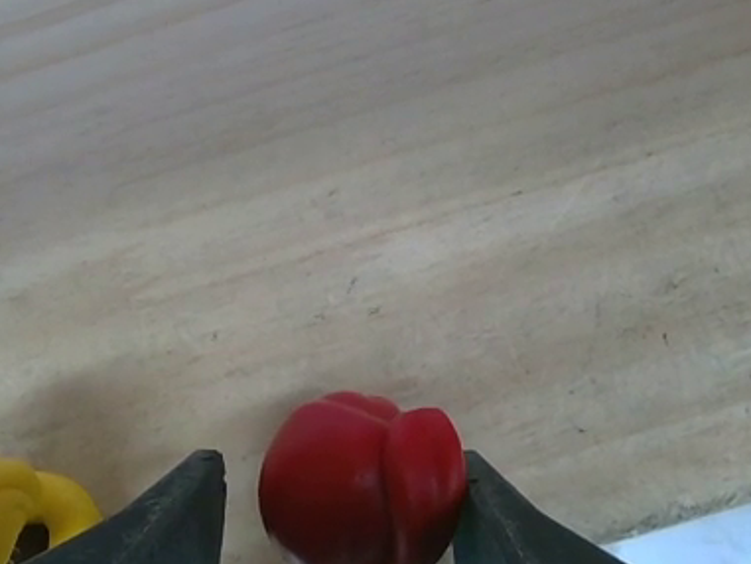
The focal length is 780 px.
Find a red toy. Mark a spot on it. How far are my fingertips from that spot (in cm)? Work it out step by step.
Where the fingertips would meet: at (332, 461), depth ≈ 14.9 cm
Red toy: at (365, 482), depth ≈ 12.2 cm
Ahead = object depth - fingertip depth = 12.2 - 14.9 = -2.7 cm
Right of the fingertips ≈ 0.6 cm
Down from the fingertips ≈ 0.0 cm
Total distance = √(ahead² + right² + down²) = √((-2.7)² + 0.6² + 0.0²) = 2.8 cm
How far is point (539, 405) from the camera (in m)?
0.17
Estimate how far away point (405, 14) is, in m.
0.21
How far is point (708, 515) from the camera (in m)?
0.16
